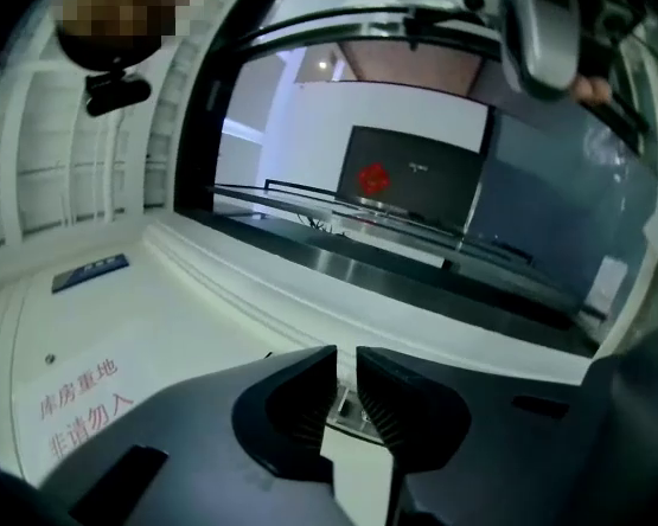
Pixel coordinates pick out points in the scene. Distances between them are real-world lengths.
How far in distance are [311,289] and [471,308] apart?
48.7 cm

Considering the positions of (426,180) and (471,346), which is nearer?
(471,346)

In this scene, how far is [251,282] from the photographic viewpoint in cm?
43.2

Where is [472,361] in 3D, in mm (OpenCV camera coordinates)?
(291, 207, 274)

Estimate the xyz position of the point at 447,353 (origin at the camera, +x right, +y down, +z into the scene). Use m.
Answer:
(0.241, 0.190, 0.300)

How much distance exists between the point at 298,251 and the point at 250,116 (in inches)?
186.11

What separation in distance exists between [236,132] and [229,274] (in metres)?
4.511

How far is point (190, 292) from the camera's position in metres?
0.394

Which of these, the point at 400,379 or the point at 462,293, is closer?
the point at 400,379

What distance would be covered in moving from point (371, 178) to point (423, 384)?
3862 mm

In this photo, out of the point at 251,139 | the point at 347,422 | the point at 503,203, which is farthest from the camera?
the point at 251,139

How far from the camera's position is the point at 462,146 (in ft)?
8.533

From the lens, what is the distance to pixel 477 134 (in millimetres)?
2418

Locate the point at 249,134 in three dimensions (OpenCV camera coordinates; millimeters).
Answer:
(-1826, -2867, 3368)

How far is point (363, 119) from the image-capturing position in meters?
3.081

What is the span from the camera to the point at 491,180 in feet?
8.267

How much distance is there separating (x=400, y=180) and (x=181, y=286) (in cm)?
373.9

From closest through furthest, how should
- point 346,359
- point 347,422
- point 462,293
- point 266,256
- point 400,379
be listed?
point 400,379, point 347,422, point 346,359, point 462,293, point 266,256

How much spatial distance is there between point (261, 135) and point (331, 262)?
4354 mm

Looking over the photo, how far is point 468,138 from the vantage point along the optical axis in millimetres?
2506

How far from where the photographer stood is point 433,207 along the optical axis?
311.5cm

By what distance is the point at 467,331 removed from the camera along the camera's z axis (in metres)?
0.414

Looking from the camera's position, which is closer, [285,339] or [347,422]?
[347,422]
